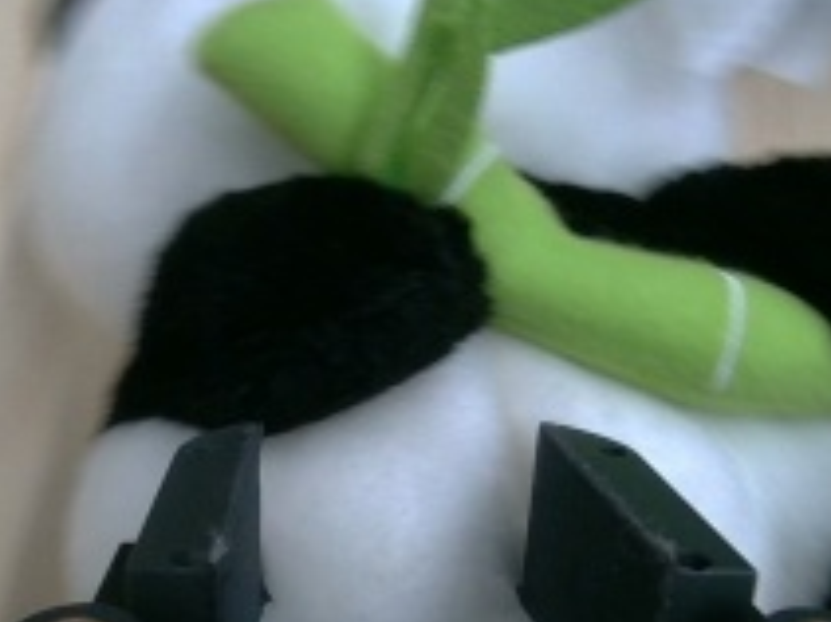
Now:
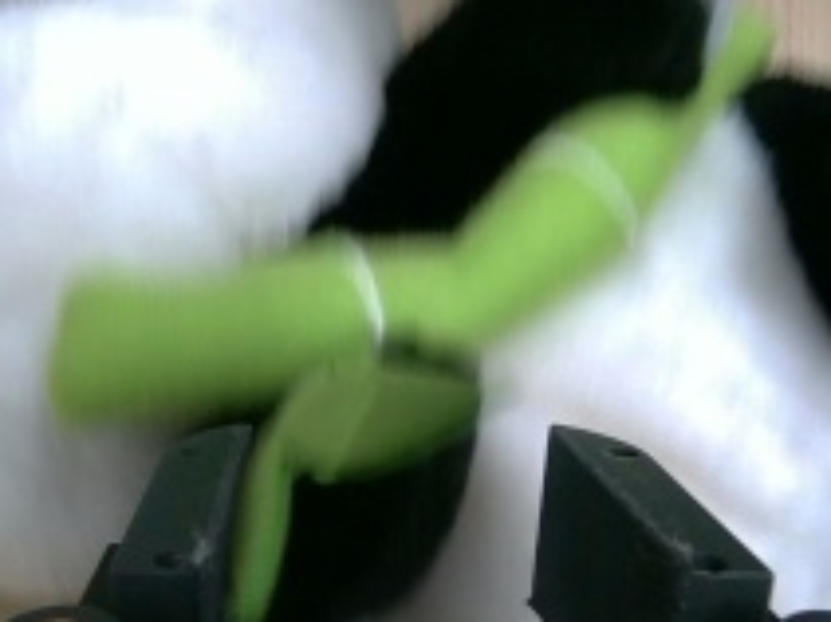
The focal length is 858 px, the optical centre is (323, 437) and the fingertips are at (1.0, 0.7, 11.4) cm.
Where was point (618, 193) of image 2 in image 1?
[733, 345]
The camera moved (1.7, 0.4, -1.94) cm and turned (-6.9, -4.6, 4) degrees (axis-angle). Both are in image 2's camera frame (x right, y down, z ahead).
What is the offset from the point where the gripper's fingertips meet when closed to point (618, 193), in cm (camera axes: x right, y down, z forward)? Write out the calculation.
Same point in image 1: (733, 345)
Lens distortion: small
Without the rotation = (733, 345) rotated by (6.9, 4.6, -4) degrees = (820, 199)
Parallax in x = 820 - 618 = 202 px
Pixels from centre = 820 - 323 = 497 px
Depth = (focal length · move right - pixels from centre · move ahead) / parallax = (858 · 1.7 - 497 · (-1.94)) / 202 = (1458.6 - (-964.18)) / 202 = 2422.78 / 202 = 12.0 cm
Right of the camera = (x - centre x) · depth / focal length = (618 - 323) · 12.0 / 858 = 4.1 cm
Down from the camera = (y - centre y) · depth / focal length = (193 - 437) · 12.0 / 858 = -3.4 cm
From the fingertips = (right, down, depth) - fingertips = (4.1, -3.4, 12.0) - (1.0, 0.7, 11.4) = (3.1, -4.1, 0.6) cm
Between the fingers? no
